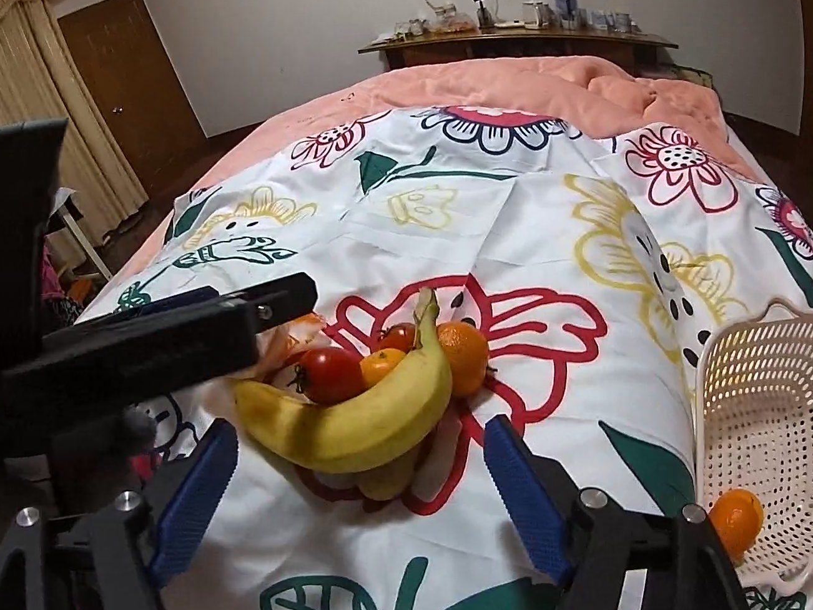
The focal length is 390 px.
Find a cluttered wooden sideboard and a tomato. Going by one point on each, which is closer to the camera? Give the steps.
Cluttered wooden sideboard: pixel (635, 52), depth ≈ 135.4 cm
Tomato: pixel (326, 373), depth ≈ 17.0 cm
Depths: 17.0 < 135.4
Closer: tomato
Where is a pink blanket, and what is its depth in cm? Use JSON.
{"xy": [587, 91], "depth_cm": 56.6}
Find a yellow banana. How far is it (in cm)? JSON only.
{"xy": [364, 432], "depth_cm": 15.1}
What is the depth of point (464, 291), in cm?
23.7
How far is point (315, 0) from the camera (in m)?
2.164
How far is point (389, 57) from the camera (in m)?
2.338
